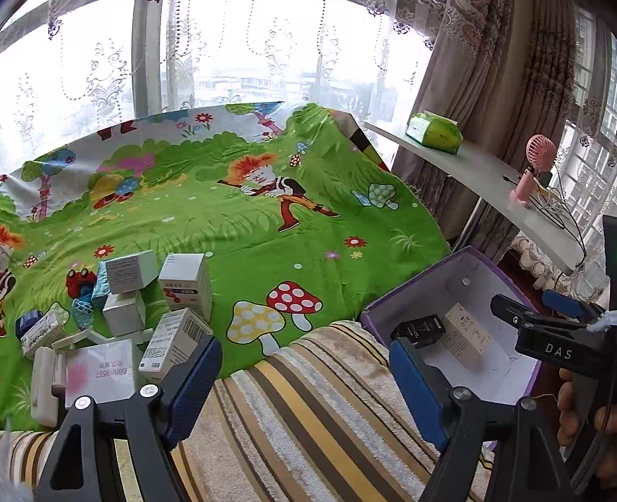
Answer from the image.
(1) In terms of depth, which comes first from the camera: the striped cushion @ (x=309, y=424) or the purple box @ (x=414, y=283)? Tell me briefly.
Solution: the striped cushion
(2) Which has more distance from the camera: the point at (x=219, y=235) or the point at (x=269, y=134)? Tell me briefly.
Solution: It's the point at (x=269, y=134).
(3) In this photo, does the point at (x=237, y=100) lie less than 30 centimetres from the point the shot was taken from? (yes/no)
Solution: No.
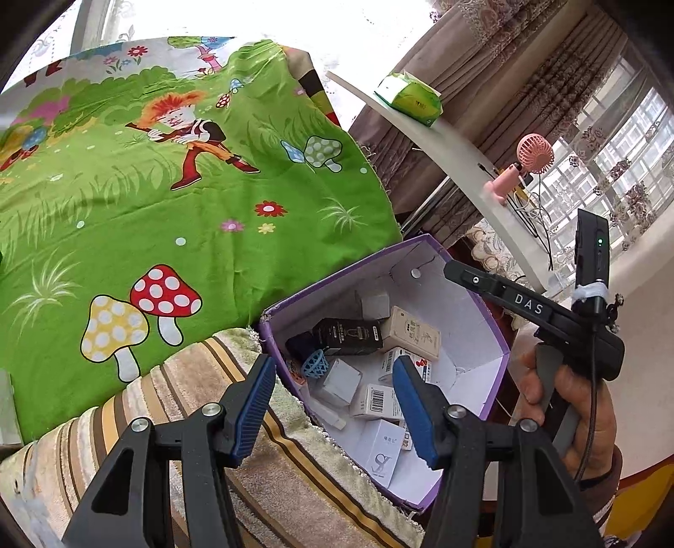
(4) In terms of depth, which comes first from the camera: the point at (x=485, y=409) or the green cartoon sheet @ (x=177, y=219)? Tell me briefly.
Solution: the green cartoon sheet @ (x=177, y=219)
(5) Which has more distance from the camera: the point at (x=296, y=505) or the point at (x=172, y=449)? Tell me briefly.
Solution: It's the point at (x=296, y=505).
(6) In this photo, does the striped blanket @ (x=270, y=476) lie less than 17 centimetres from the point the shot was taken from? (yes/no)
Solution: Yes.
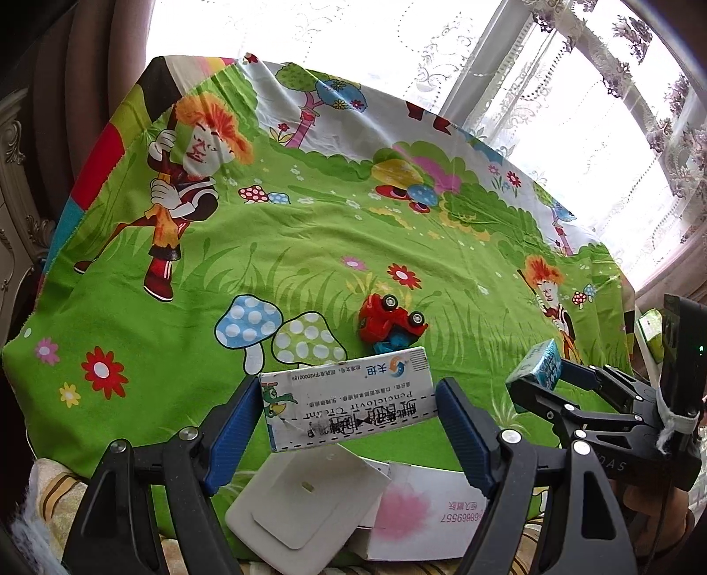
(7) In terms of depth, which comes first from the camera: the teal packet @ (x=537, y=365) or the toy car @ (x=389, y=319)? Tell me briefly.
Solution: the teal packet
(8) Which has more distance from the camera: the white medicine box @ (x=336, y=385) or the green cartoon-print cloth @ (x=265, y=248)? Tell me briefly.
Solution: It's the green cartoon-print cloth.
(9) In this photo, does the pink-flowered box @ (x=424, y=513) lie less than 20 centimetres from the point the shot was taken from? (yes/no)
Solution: Yes.
